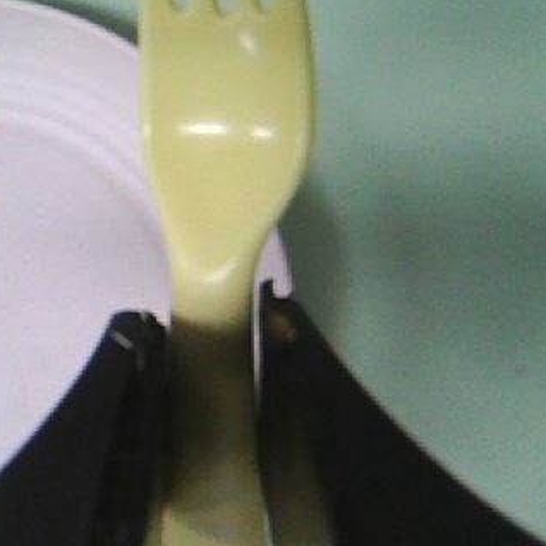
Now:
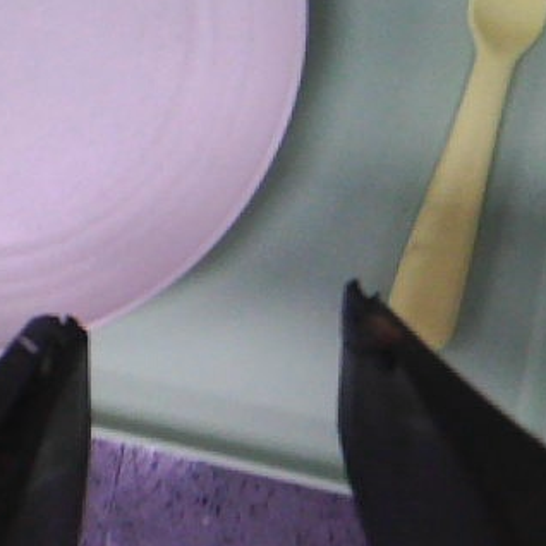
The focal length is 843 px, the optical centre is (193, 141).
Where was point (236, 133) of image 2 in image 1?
hidden
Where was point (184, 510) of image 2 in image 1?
out of view
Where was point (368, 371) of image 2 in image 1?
on the gripper
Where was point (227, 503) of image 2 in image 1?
out of view
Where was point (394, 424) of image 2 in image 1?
on the gripper
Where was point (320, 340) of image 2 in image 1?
out of view
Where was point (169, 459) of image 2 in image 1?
out of view
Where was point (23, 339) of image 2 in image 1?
on the gripper
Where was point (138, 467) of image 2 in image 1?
out of view
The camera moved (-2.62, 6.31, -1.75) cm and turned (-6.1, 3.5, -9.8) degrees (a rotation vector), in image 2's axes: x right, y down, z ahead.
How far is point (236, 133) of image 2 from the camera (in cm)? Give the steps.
Same point in image 1: hidden, so can't triangulate
Depth by eye ≈ 27.9 cm
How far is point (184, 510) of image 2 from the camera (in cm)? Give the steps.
Same point in image 1: out of view, so can't triangulate
Depth by eye ≈ 27.8 cm
